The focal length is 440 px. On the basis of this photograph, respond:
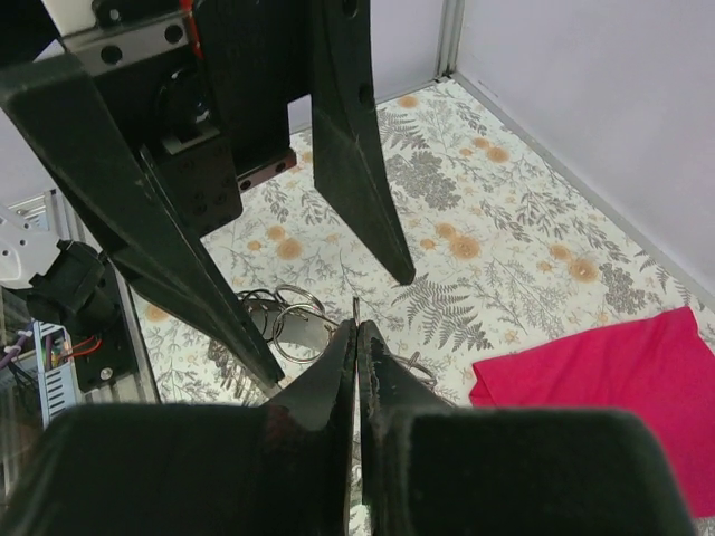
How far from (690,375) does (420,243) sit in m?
0.380

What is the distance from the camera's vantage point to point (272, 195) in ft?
2.387

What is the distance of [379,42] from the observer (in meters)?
0.836

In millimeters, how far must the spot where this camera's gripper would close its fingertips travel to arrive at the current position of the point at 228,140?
90

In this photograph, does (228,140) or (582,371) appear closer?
(228,140)

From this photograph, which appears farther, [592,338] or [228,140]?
[592,338]

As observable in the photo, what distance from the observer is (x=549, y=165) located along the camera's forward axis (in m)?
0.754

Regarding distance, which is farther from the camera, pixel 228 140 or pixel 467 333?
pixel 467 333

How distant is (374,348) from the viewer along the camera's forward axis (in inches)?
4.42

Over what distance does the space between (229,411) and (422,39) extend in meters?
0.979

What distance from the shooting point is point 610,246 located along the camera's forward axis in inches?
25.83

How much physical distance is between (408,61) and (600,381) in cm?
71.0

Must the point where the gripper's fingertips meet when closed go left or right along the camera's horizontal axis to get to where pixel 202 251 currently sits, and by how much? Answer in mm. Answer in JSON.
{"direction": "left", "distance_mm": 53}

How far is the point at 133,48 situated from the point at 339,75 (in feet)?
0.217

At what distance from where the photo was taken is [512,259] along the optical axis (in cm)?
64.7

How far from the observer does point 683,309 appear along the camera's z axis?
0.561 m

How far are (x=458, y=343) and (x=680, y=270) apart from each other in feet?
1.166

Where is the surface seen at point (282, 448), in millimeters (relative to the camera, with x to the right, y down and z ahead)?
(-6, 13, 33)

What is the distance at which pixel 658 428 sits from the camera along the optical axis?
492 millimetres

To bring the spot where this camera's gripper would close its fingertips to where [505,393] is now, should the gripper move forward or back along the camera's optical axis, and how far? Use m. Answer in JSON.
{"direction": "forward", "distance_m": 0.366}

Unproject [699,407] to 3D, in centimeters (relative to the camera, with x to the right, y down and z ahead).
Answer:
(39.4, 15.6, 50.4)

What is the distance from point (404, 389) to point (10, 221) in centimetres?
51.0

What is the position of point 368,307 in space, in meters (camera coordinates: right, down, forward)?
(0.009, 0.048, 0.607)

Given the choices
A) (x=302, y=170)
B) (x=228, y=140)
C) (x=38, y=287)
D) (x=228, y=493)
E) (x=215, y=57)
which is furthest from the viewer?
(x=302, y=170)

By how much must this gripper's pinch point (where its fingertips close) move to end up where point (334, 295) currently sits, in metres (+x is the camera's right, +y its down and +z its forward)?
(-0.037, 0.013, 0.469)

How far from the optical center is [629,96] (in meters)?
0.610

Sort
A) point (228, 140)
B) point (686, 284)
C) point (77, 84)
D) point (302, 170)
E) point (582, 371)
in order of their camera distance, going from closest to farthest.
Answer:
1. point (77, 84)
2. point (228, 140)
3. point (582, 371)
4. point (686, 284)
5. point (302, 170)
